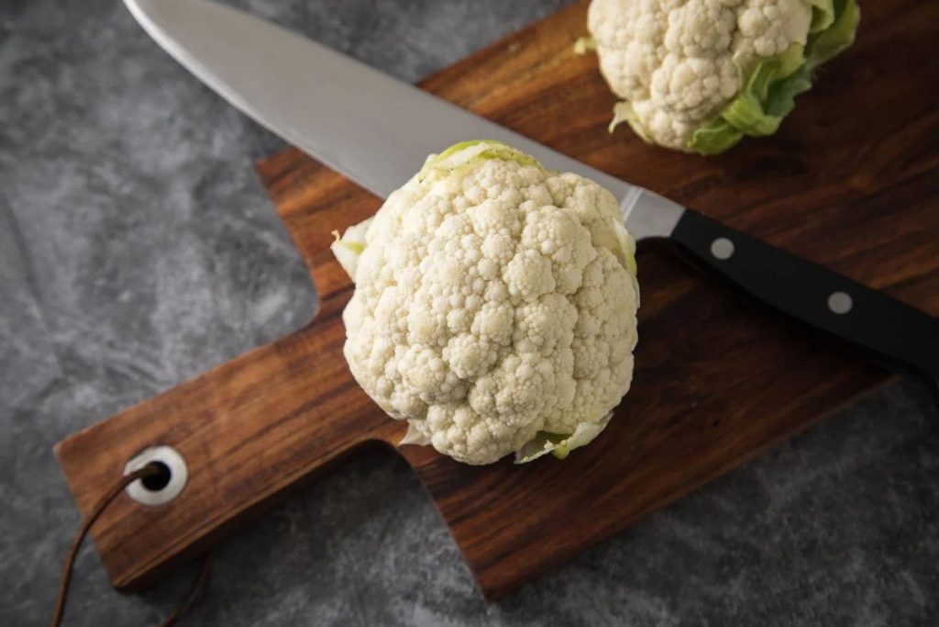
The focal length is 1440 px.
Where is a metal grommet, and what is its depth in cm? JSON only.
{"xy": [170, 485], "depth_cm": 59.3}
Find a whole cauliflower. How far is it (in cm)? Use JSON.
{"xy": [494, 305], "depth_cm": 52.7}
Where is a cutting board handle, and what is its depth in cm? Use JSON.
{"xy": [225, 445], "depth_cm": 59.5}
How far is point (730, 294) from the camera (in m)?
0.591
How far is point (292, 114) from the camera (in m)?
0.600
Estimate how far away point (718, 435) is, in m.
0.578
